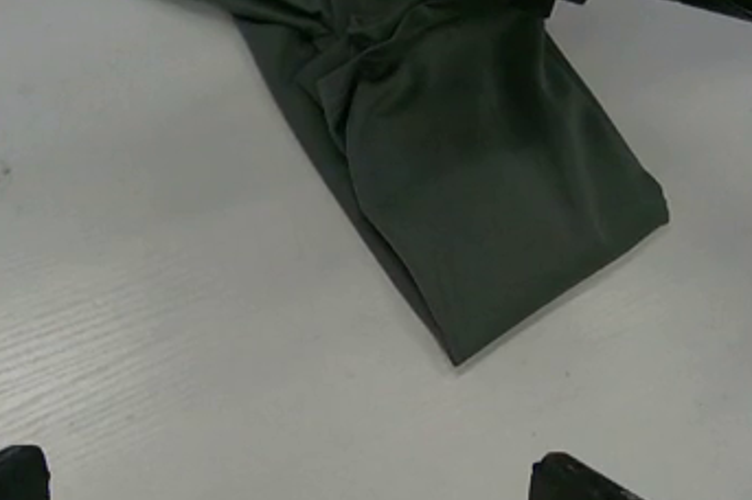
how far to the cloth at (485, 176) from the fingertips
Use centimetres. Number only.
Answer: 35.1
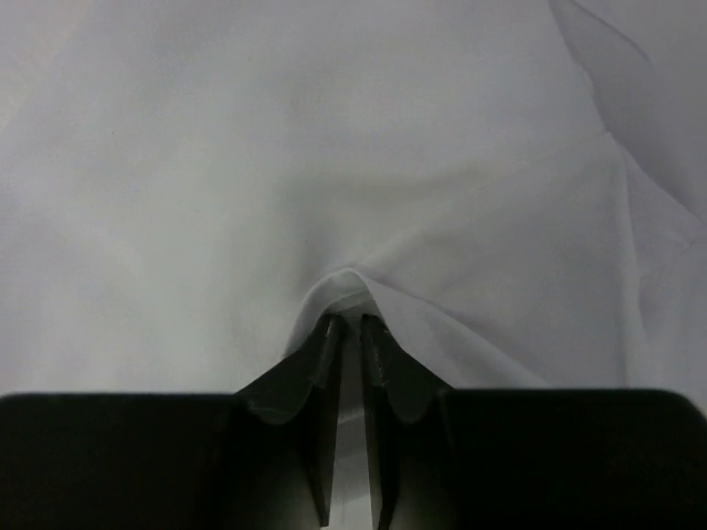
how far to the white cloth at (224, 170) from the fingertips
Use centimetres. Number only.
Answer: 6.6
